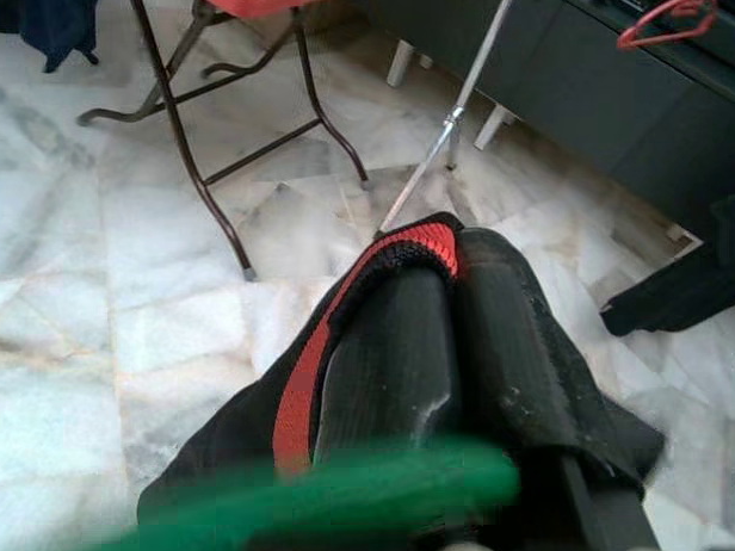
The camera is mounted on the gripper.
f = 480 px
Q1. What's the camera's distance to the spot at pixel (x=353, y=509) in mm?
A1. 61 millimeters

Q2. Which one is farther, camera-wise: the spot at pixel (x=298, y=205) or the spot at pixel (x=277, y=323)?
A2. The spot at pixel (x=298, y=205)

Q3. How far from the spot at pixel (x=277, y=323) is the spot at pixel (x=353, y=509) in mm?
A3. 1003 millimeters

Q4. what is distance of the spot at pixel (x=12, y=198) to the camera
Measure in mm.
A4. 1041 millimeters

Q5. Estimate the distance between the camera and the spot at pixel (x=279, y=245). Measure in mm.
A5. 1157 millimeters

Q6. Could you estimate how far the spot at pixel (x=171, y=289) is from the camera in mm?
A6. 1021 millimeters

